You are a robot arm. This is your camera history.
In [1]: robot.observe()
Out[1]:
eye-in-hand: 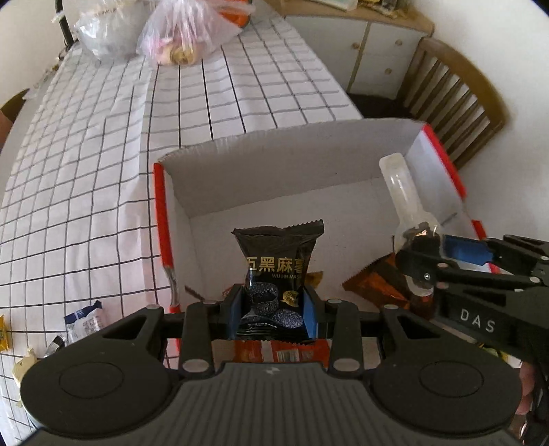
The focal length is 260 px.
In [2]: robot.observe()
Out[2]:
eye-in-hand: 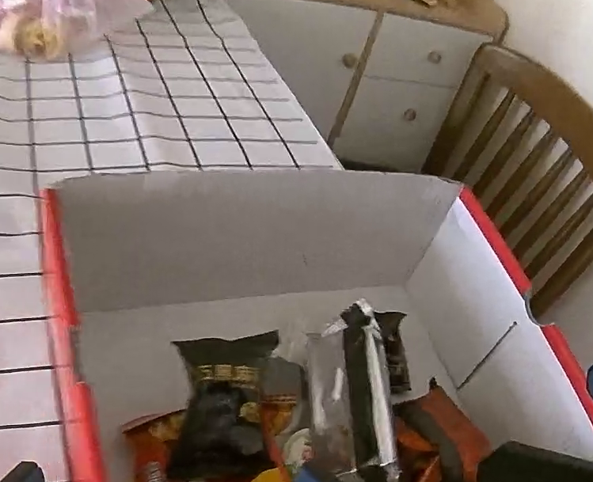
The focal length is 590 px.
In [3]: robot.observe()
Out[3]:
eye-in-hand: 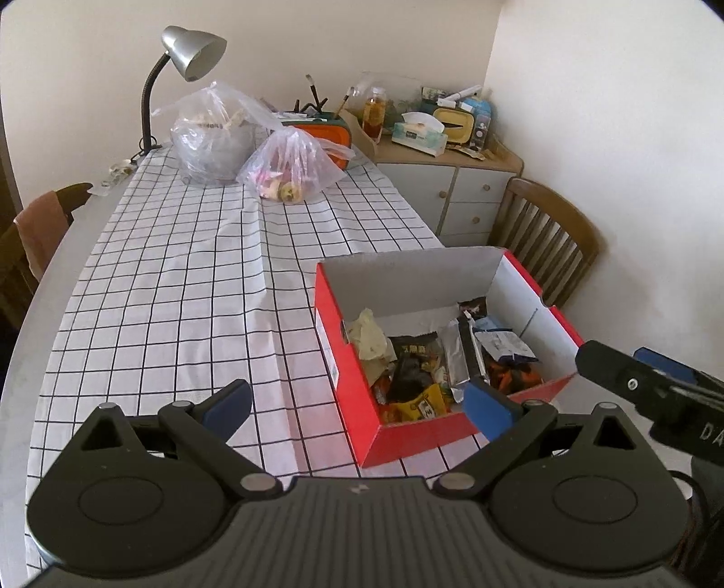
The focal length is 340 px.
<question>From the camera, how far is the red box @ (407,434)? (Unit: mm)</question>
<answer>267mm.</answer>
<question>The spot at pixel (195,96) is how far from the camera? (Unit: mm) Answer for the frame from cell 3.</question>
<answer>618mm.</answer>
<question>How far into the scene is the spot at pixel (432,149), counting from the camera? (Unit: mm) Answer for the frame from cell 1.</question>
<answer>227mm.</answer>
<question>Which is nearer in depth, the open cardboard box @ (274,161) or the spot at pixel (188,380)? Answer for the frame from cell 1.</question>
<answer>The spot at pixel (188,380).</answer>
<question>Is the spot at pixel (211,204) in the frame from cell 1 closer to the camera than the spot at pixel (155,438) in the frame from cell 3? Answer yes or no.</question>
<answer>No.</answer>
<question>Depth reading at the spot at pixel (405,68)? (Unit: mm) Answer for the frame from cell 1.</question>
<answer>753mm.</answer>
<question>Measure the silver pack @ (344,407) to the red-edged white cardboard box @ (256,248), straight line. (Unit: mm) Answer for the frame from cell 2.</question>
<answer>116mm.</answer>
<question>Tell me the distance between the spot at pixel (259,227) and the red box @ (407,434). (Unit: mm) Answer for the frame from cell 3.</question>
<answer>459mm.</answer>
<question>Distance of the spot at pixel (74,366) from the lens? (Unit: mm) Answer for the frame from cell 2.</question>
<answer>227mm.</answer>
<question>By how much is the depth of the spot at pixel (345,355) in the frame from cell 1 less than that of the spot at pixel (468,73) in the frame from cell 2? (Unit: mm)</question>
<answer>1052mm.</answer>
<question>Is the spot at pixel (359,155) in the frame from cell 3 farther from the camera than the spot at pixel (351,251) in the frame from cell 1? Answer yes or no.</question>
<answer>Yes.</answer>
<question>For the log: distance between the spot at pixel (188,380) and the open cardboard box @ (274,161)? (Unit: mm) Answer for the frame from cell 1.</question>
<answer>216mm.</answer>
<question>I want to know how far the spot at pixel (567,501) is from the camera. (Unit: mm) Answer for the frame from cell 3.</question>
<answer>47mm.</answer>
